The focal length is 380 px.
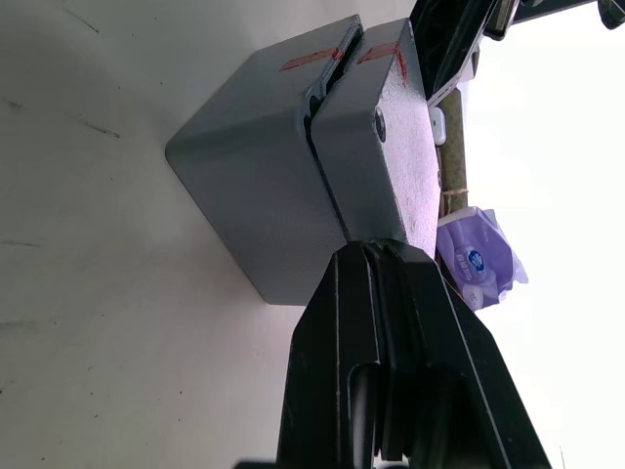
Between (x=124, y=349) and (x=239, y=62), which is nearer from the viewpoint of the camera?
(x=124, y=349)

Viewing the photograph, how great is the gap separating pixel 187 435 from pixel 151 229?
5.0 cm

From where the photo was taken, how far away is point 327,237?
103mm

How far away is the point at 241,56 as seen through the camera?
127mm

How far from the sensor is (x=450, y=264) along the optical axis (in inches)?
19.74

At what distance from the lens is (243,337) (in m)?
0.115

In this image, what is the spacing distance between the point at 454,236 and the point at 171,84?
455 millimetres

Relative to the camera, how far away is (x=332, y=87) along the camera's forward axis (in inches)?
3.97

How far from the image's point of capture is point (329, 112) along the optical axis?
0.274 feet

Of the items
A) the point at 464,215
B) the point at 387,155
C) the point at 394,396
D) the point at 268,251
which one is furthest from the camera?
the point at 464,215

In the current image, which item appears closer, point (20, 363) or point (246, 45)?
point (20, 363)

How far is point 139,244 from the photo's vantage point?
0.083m

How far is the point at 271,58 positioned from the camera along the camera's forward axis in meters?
0.127

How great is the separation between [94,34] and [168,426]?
8.5 centimetres

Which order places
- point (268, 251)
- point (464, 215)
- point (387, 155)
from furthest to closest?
1. point (464, 215)
2. point (268, 251)
3. point (387, 155)

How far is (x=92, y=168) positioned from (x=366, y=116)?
0.055m

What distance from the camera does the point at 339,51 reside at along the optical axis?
0.373 feet

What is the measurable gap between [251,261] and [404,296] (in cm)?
5.8

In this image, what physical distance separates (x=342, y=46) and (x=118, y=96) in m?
0.067

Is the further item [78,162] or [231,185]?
[231,185]

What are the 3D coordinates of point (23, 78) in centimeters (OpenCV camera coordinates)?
(-4.8, -2.5, 6.4)

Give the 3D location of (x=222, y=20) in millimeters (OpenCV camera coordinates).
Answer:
(-28, -64, 117)

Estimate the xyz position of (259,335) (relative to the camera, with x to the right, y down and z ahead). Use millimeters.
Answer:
(-17, 33, 123)
